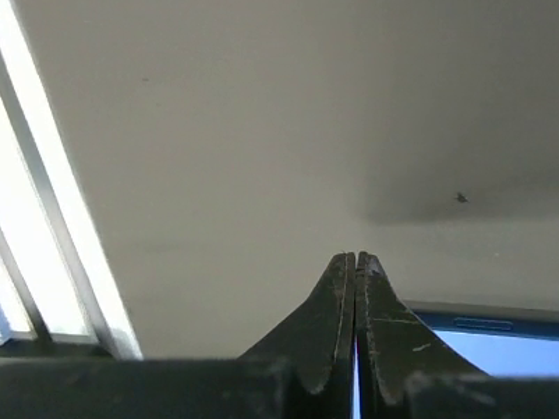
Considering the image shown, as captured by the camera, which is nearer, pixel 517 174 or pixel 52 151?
pixel 517 174

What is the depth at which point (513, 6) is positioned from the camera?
0.119 m

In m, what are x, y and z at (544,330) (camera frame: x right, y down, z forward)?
(0.078, 0.036, 0.152)

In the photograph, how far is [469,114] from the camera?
0.135 metres

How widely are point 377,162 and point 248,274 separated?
6.3cm

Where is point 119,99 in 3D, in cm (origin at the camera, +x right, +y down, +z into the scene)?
(-4.8, -3.4, 17.3)

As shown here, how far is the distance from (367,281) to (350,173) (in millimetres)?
44

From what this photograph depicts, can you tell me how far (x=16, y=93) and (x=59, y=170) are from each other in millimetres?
27

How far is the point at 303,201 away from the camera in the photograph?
0.543ft

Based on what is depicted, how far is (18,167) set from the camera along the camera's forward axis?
7.83 inches

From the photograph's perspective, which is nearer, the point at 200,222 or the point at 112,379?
the point at 112,379

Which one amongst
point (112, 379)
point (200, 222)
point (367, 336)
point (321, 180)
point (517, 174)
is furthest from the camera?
point (200, 222)

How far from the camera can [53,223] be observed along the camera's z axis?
0.207 meters

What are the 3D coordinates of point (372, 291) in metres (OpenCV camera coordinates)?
(0.020, 0.017, 0.112)

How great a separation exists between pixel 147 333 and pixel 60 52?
0.353 ft

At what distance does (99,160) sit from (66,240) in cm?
3.9

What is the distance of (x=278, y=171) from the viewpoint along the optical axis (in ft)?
0.538

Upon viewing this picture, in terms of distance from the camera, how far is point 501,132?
0.134 m

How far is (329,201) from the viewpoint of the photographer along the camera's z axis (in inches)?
6.39

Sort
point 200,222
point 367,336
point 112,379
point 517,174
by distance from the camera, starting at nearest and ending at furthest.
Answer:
point 112,379, point 367,336, point 517,174, point 200,222

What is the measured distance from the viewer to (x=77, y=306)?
22.5 centimetres

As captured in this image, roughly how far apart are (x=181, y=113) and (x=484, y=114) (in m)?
0.087

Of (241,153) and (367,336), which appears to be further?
(241,153)
